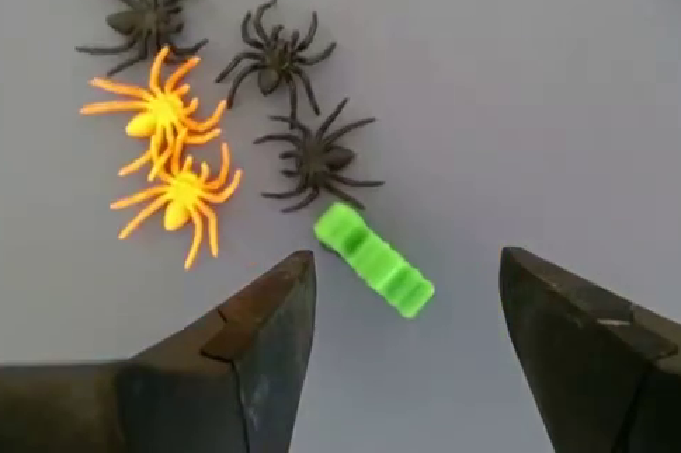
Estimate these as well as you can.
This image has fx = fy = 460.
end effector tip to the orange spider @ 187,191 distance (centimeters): 6
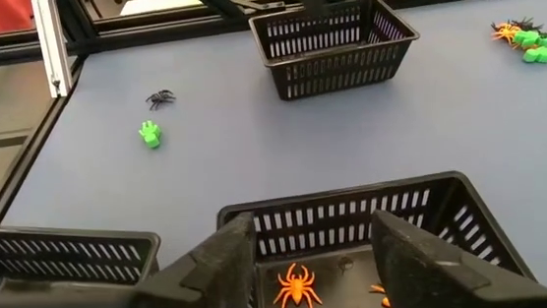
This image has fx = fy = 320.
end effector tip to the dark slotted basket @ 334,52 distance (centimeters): 24
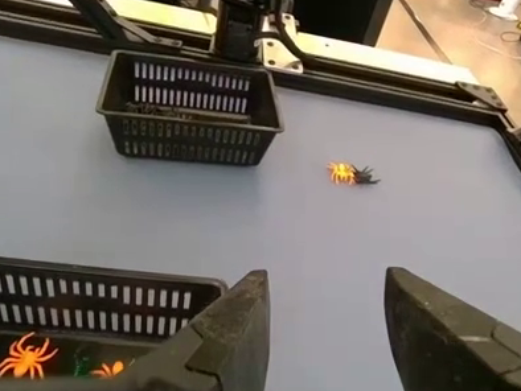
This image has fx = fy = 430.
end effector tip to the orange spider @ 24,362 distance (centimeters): 21
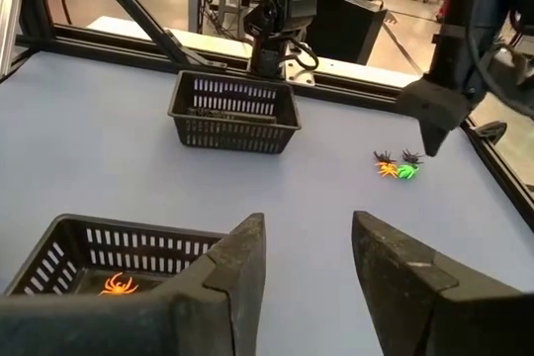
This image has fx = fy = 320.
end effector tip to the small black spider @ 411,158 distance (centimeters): 41
